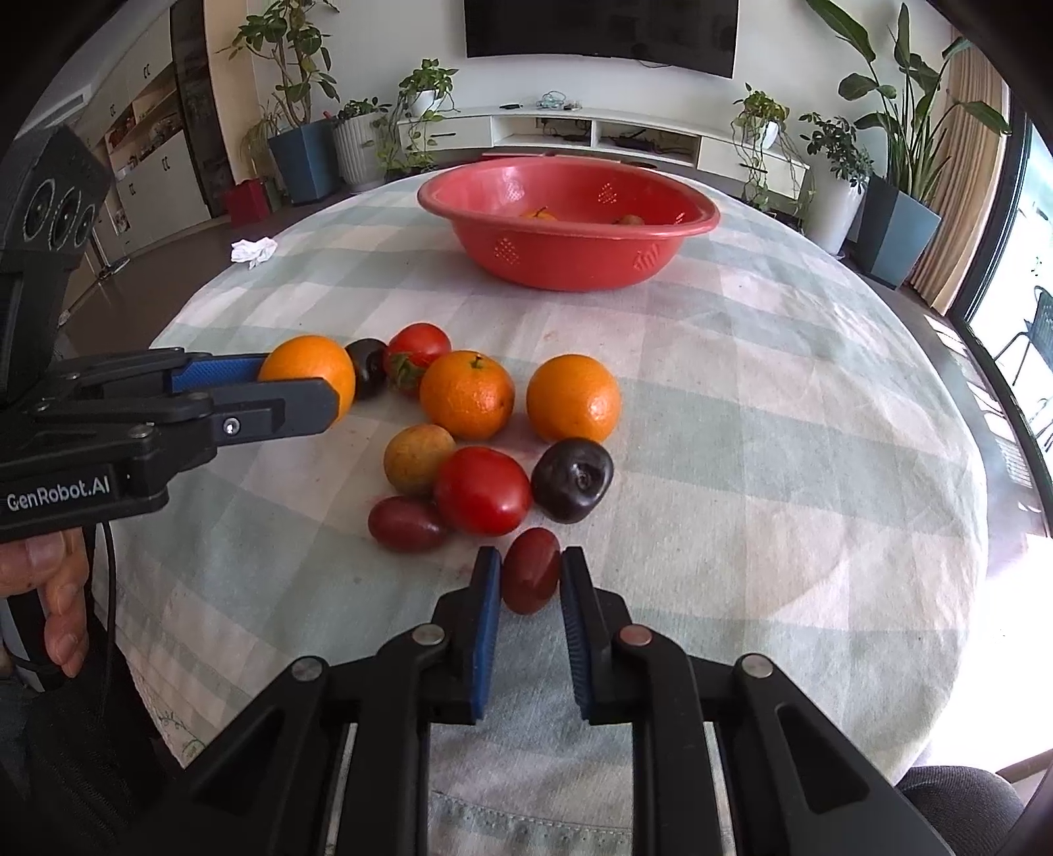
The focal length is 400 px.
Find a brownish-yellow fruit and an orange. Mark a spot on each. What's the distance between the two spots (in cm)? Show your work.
Brownish-yellow fruit: pixel (418, 450), depth: about 13.8 cm
Orange: pixel (572, 396), depth: about 14.2 cm
Offset in the image plane: about 5.7 cm
Depth offset = 14.2 - 13.8 = 0.4 cm
Total distance = sqrt(offset in the image plane^2 + depth offset^2) = sqrt(5.7^2 + 0.4^2) = 5.7 cm
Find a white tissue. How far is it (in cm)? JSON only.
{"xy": [247, 251], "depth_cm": 27.4}
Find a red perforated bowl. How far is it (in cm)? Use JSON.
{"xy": [579, 251], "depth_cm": 18.0}
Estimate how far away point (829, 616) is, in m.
0.112
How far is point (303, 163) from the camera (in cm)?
162.2
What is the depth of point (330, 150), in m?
1.674
